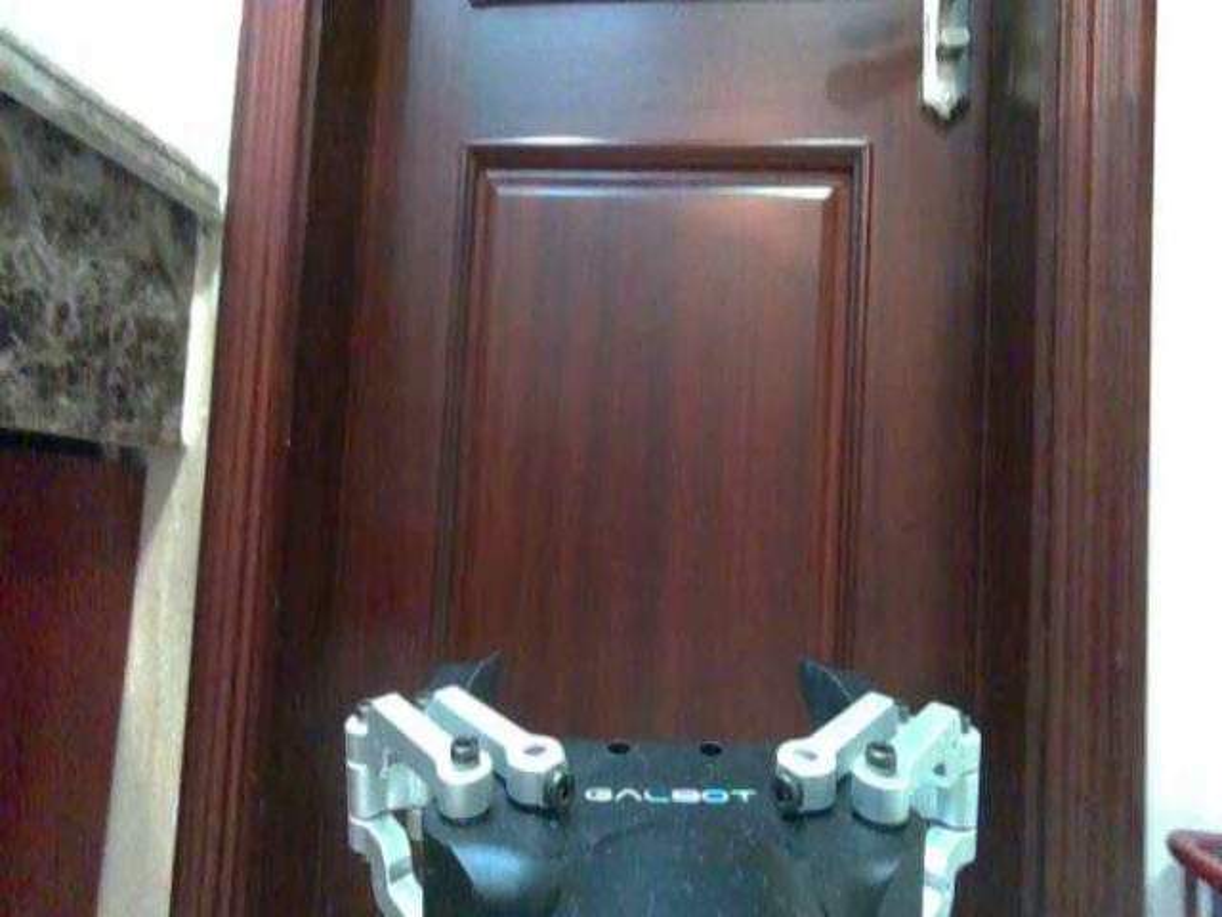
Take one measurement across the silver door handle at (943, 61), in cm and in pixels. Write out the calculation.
Physical size ≈ 4.6 cm
Edges: (923, 61), (970, 61)
Apparent size = 970 − 923 = 47 px
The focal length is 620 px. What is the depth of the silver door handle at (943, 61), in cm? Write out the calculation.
Distance from the camera = focal length × physical size ÷ apparent size = 620 × 4.6 ÷ 47 = 60.7 cm
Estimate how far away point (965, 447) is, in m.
0.613
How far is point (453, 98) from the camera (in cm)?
71.3
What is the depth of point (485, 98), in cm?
70.8
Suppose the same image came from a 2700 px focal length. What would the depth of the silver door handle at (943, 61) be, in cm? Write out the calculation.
Distance from the camera = focal length × physical size ÷ apparent size = 2700 × 4.6 ÷ 47 = 264.3 cm
